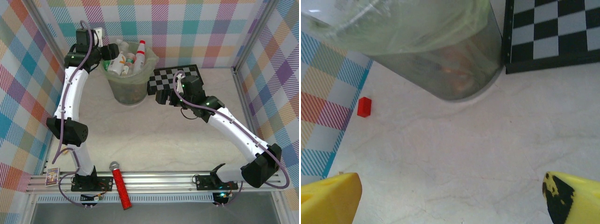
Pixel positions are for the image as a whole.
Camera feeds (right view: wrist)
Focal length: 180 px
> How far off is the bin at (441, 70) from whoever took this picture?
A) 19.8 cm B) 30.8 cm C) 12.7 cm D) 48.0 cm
B
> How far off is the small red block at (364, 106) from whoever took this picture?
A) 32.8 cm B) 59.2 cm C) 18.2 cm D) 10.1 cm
B
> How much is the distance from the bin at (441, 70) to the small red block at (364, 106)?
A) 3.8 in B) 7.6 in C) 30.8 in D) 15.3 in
D
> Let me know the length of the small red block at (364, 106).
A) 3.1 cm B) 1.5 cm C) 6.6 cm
C
